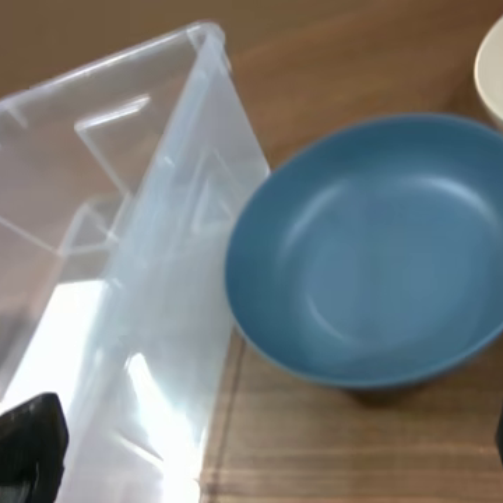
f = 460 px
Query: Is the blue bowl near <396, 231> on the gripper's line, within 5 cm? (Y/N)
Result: N
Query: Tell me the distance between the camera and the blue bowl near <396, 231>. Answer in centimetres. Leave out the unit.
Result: 32.6
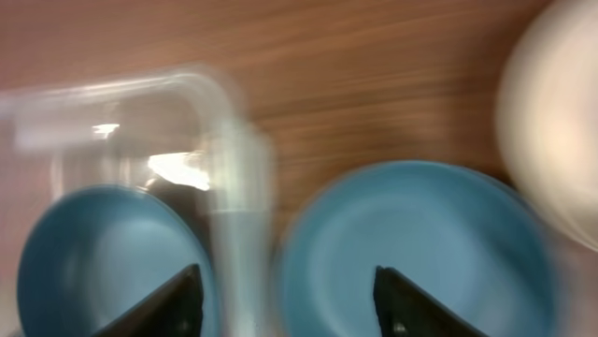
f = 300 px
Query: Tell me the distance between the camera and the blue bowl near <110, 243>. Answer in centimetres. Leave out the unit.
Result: 31.2
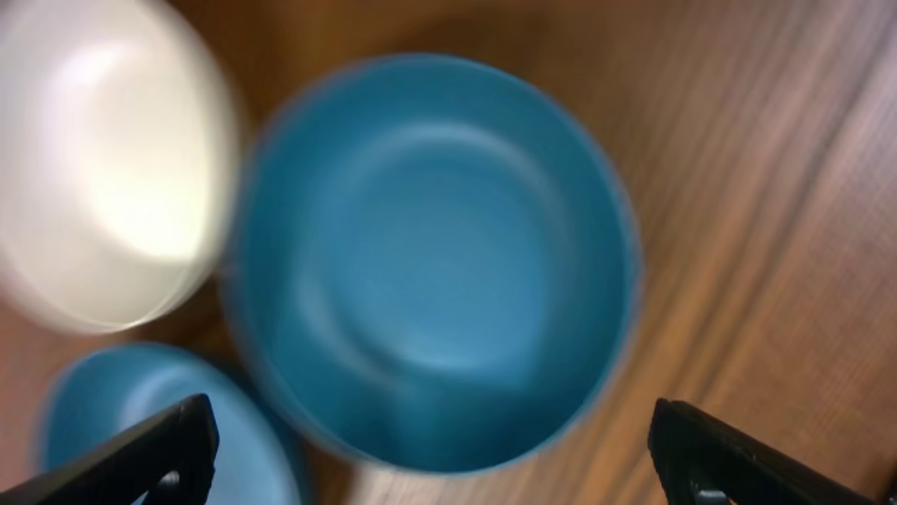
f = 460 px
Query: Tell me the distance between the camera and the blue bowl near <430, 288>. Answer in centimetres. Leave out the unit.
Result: 25.9
